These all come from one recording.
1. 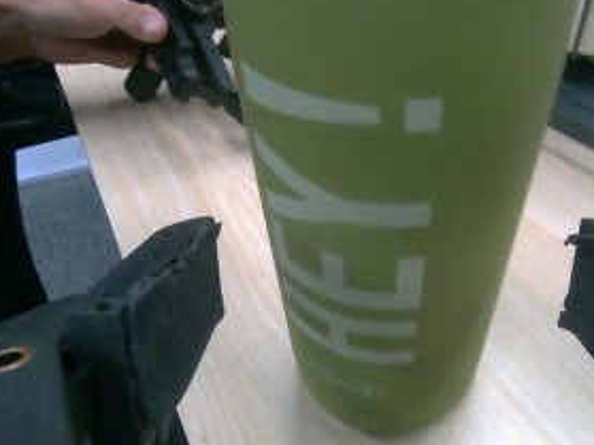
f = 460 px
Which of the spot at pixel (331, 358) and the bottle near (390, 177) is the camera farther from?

the spot at pixel (331, 358)

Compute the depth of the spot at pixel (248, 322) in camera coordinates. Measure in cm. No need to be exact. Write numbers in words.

twenty-one centimetres

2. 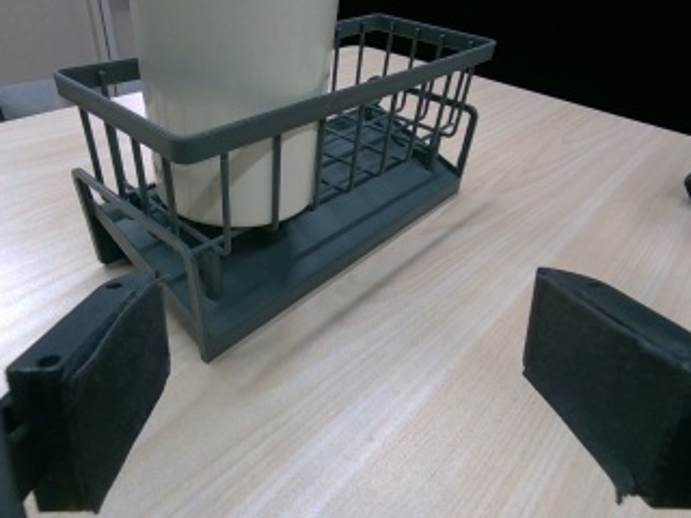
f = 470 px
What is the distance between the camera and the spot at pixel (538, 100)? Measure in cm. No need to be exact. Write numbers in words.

fifty-six centimetres

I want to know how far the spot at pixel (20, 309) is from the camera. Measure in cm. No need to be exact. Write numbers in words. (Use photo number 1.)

forty-four centimetres

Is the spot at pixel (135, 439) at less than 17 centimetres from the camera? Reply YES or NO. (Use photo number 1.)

YES

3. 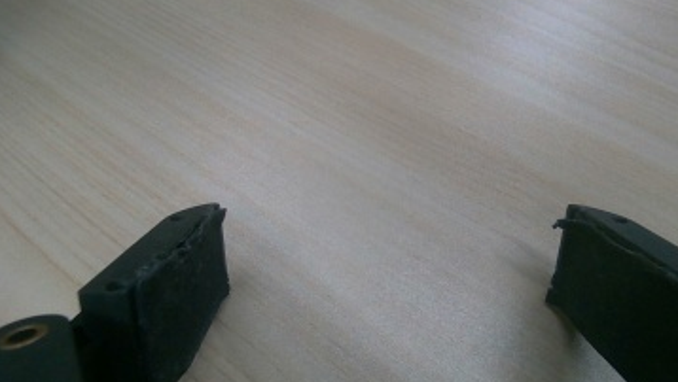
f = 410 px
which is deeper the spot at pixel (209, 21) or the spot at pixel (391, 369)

the spot at pixel (209, 21)

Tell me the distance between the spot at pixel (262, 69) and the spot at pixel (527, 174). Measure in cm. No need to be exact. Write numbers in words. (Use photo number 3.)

nine centimetres

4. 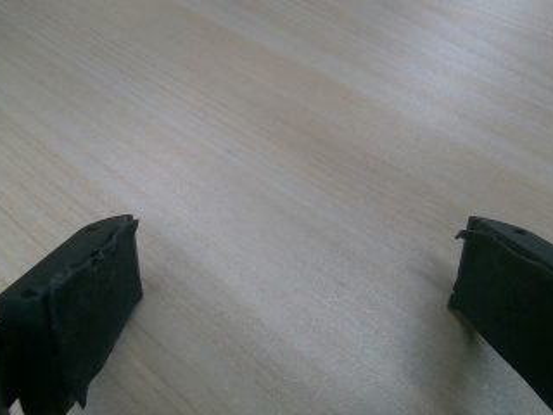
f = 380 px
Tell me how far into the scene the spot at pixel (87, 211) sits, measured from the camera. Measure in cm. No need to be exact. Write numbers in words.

eleven centimetres

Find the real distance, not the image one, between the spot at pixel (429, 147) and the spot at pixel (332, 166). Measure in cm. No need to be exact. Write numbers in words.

three centimetres

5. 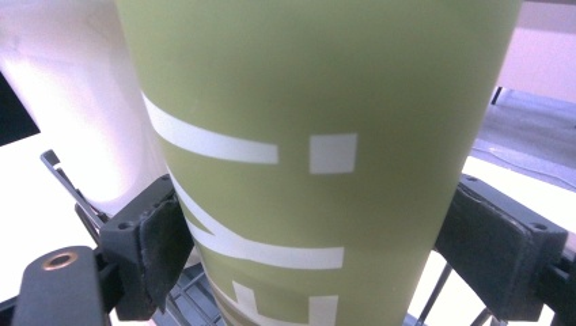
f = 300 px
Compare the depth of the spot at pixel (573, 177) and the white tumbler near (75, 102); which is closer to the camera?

the white tumbler near (75, 102)

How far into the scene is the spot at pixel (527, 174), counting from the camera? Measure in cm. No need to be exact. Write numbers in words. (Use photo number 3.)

twelve centimetres

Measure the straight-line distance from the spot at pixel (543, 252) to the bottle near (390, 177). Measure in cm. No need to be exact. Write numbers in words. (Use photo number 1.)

sixteen centimetres

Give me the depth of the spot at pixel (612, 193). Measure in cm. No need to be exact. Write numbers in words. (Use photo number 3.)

eleven centimetres

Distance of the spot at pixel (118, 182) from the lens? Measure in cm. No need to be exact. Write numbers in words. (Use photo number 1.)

twenty-nine centimetres

